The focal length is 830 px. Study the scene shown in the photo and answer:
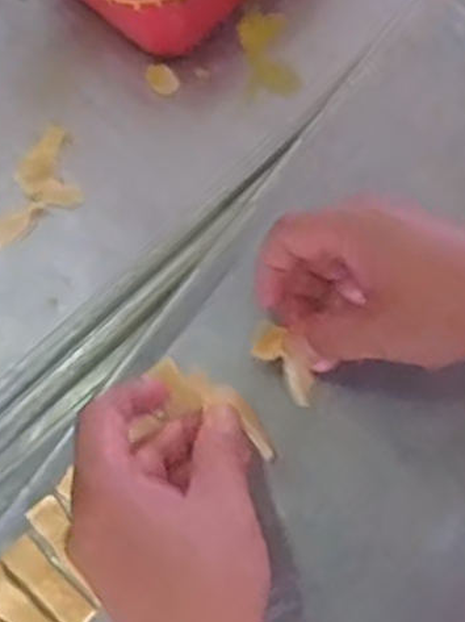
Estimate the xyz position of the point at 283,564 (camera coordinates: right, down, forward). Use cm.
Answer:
(2.5, 12.5, 40.9)

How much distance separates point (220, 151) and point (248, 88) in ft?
0.15

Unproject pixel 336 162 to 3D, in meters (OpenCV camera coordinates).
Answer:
(0.057, -0.081, 0.448)

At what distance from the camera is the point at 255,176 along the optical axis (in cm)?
47.5

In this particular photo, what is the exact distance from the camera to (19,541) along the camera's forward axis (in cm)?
40.9

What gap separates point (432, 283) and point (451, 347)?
0.096ft

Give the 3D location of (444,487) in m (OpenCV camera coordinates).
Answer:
(0.106, 0.088, 0.411)

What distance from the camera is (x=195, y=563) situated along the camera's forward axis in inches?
12.36

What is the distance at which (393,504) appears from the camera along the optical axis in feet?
1.36

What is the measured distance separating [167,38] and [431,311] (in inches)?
10.30

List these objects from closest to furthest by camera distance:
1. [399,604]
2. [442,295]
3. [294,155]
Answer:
[442,295]
[399,604]
[294,155]

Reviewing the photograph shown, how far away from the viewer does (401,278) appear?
361 millimetres

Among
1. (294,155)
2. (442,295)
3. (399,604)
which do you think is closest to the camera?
(442,295)

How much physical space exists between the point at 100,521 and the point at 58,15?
1.121ft

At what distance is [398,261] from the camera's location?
1.185 ft

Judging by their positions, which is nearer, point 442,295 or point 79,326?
point 442,295

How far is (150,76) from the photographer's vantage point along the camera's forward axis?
0.51 m

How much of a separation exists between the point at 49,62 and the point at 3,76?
30mm

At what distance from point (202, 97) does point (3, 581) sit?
0.29 metres

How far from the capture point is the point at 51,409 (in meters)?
0.45

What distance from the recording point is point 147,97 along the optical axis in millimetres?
510

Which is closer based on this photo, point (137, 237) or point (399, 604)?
point (399, 604)

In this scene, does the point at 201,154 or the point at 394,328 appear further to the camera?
the point at 201,154
